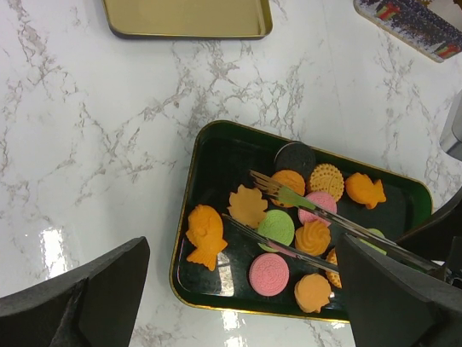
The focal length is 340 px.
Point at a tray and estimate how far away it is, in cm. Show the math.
Location: (214, 18)
Opposite edges: (107, 17), (271, 17)
Size in the image = 271 - 107 = 164 px
Real size ≈ 17.3 cm
Distance from the camera = focal length * real size / size in the image = 340 * 17.3 / 164 = 35.9 cm
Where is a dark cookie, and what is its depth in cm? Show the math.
Location: (295, 157)
Opposite edges: (293, 169), (300, 142)
Size in the image = sqrt((300 - 293)^2 + (169 - 142)^2) = 28 px
Real size ≈ 2.9 cm
Distance from the camera = focal length * real size / size in the image = 340 * 2.9 / 28 = 35.2 cm
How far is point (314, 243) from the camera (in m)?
0.358
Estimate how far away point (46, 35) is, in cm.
29.8
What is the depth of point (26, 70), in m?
0.291
